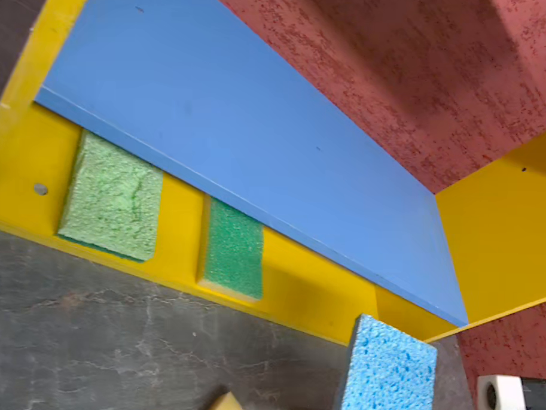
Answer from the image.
(1) the surface at 470,24 further than 100 cm from cam
Write 1 for yes and 0 for no.
Solution: 0
(2) In this picture, how far from the camera is the surface at 24,354 in cm?
Solution: About 29.3 cm
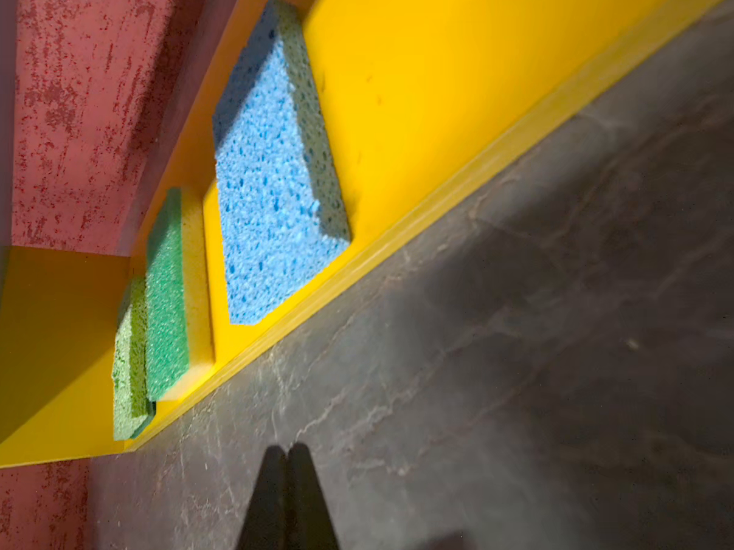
(3) the surface at 47,296 further than 20 cm from cam
Write 1 for yes and 0 for no.
Solution: 1
(4) In this picture, how far from the camera is the surface at 720,337 in cm?
Solution: About 8.5 cm
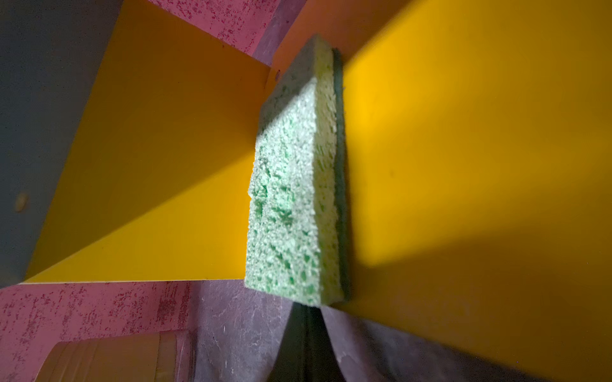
(5) the surface at 440,139 further than 10 cm from cam
Write 1 for yes and 0 for no.
Solution: 0
(6) In this picture, how far from the camera is the surface at 361,60 in cm?
Solution: About 10.1 cm
